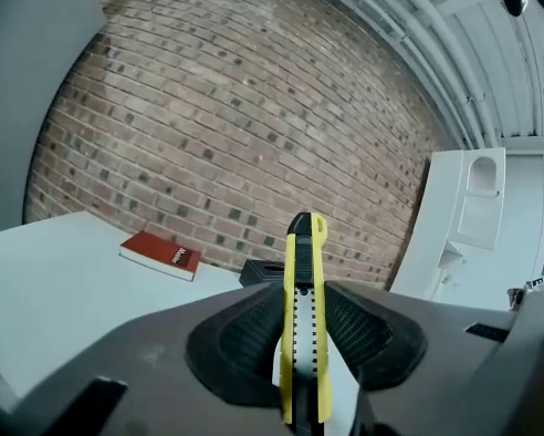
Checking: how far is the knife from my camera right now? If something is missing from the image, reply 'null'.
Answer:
94 mm
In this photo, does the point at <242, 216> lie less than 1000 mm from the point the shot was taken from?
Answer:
yes
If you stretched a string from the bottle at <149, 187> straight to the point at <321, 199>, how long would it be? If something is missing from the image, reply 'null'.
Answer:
null
